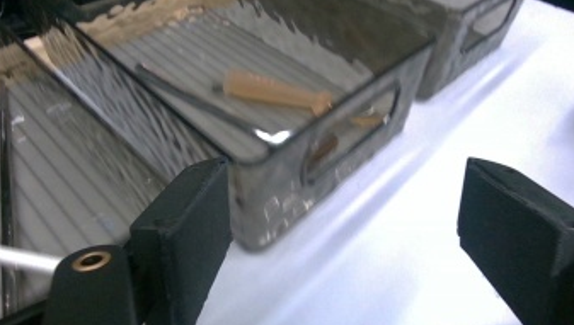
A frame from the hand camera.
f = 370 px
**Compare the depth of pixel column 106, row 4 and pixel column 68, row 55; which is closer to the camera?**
pixel column 68, row 55

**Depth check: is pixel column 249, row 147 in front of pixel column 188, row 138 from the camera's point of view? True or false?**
false

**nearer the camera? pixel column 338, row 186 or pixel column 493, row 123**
pixel column 338, row 186

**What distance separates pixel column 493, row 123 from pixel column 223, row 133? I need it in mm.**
208

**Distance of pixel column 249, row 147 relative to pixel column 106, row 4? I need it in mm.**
194

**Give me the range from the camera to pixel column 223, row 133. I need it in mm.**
265

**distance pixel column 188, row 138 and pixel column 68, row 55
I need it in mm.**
142

